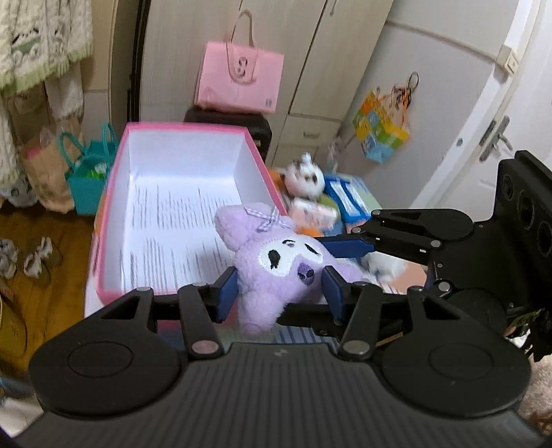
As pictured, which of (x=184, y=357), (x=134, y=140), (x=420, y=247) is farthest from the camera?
(x=134, y=140)

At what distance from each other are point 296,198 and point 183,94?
0.786 meters

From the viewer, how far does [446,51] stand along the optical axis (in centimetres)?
69.5

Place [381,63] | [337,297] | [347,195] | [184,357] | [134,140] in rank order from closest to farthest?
[184,357] < [337,297] < [134,140] < [347,195] < [381,63]

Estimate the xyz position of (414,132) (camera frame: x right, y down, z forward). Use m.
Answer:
(0.549, -0.326, 0.909)

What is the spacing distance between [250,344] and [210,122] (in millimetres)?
972

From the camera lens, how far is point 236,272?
5.72 inches

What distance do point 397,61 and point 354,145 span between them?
0.511 meters

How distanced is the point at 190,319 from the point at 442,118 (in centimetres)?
102.2

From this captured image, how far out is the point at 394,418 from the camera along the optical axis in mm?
34

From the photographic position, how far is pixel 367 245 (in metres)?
0.178

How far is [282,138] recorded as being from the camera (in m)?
1.312

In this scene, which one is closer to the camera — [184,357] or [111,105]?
[184,357]

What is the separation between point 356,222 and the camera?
47.6cm

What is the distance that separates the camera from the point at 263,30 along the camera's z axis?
0.855m

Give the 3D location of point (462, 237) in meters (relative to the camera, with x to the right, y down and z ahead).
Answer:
(0.127, 0.017, 0.145)

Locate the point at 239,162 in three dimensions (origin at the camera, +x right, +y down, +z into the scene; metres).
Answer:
(-0.070, -0.090, 0.449)

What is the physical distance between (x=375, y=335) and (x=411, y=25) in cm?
132.6

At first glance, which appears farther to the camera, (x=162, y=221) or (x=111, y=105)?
(x=111, y=105)

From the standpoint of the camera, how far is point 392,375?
0.046m

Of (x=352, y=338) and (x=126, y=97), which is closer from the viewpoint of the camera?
(x=352, y=338)

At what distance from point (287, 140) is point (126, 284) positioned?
1186mm

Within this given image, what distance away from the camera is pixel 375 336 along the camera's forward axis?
6.5 centimetres
